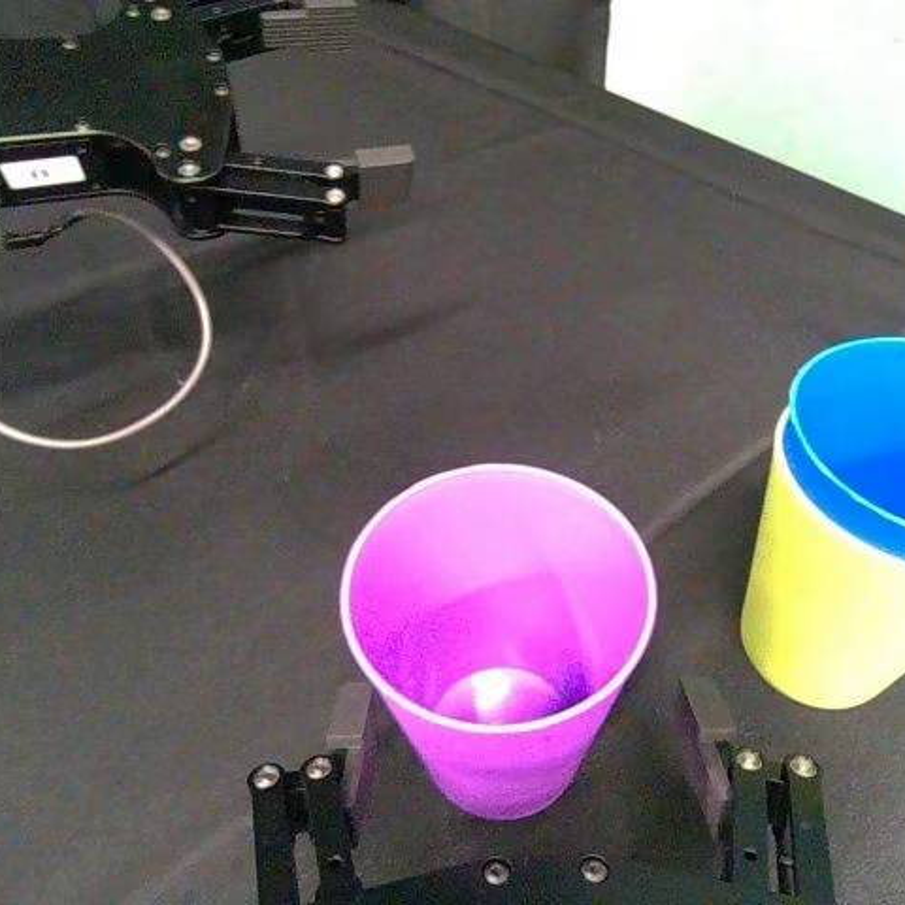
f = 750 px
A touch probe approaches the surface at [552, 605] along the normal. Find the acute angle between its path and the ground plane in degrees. about 5°
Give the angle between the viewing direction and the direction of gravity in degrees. about 44°
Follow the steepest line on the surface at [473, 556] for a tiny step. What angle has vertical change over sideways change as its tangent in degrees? about 84°
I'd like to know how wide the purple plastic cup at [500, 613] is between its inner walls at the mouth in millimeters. about 58mm
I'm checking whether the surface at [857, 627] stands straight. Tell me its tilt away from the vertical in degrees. about 8°
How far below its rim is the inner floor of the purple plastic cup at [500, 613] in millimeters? about 80mm
